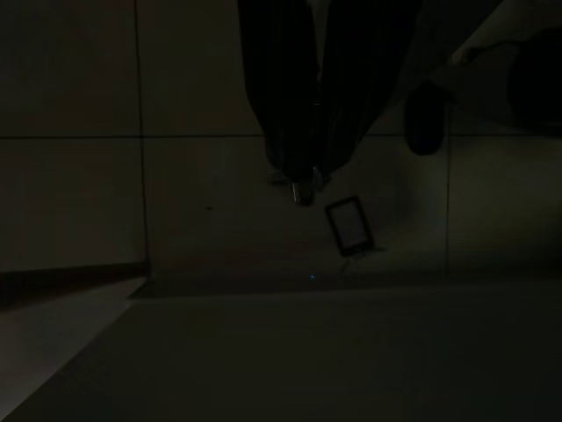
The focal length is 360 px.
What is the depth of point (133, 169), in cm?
67.6
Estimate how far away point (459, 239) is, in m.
0.654
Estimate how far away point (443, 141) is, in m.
0.660
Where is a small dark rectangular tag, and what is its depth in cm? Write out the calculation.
Location: (349, 227)
Edge pixels: (340, 201), (359, 253)
Size in the image = sqrt((359 - 340)^2 + (253 - 201)^2) = 55 px
Physical size: about 10.3 cm
Depth = focal length * physical size / size in the image = 360 * 10.3 / 55 = 67.4 cm
